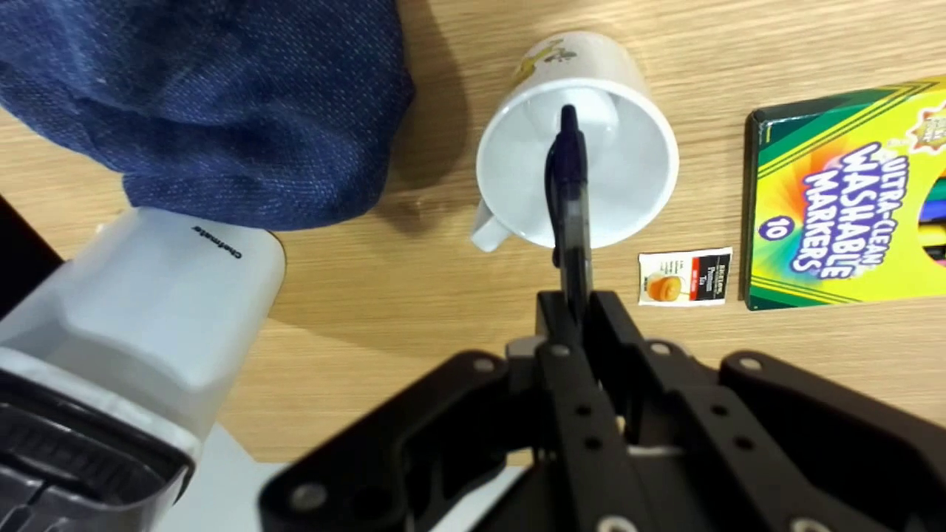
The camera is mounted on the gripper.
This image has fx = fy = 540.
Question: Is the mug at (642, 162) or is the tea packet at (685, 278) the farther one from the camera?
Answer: the tea packet

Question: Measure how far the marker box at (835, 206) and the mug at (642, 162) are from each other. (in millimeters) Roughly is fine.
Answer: roughly 164 mm

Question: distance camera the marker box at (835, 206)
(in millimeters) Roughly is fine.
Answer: roughly 341 mm

